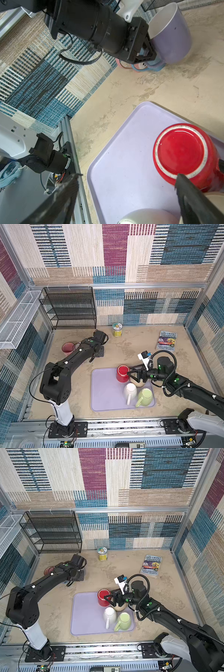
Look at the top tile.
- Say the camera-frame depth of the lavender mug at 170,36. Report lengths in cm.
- 24 cm.
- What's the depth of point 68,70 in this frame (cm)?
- 66 cm.
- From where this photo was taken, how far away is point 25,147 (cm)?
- 35 cm.
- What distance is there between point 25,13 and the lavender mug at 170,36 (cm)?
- 56 cm.
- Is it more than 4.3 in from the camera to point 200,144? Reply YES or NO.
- YES.
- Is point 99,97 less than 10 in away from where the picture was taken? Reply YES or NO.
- NO.
